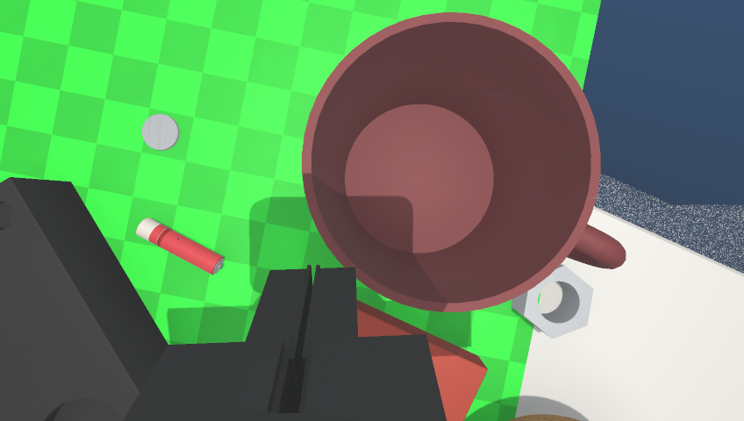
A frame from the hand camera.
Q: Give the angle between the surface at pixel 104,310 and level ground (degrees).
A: 90
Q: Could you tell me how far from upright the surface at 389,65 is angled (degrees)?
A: 3
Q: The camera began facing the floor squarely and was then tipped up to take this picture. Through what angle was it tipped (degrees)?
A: 1
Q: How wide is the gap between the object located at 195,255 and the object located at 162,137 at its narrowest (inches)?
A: 1.4
